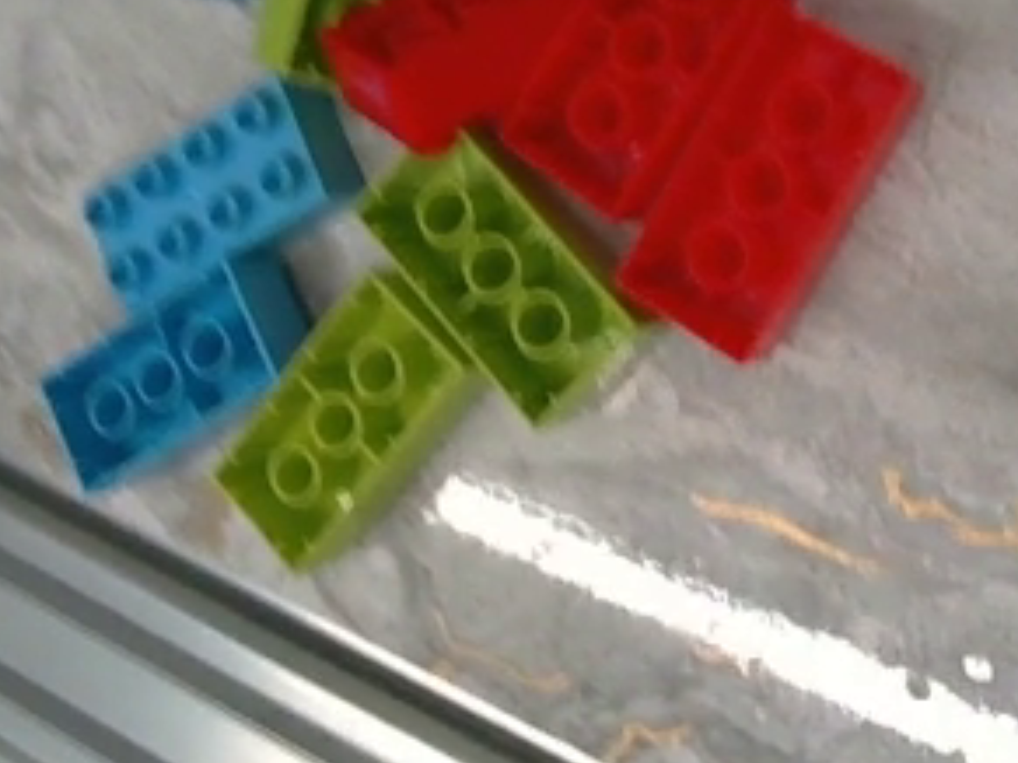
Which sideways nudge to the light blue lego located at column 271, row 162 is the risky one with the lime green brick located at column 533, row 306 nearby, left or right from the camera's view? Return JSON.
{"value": "right"}
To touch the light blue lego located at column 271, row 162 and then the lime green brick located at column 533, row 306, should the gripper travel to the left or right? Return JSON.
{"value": "right"}
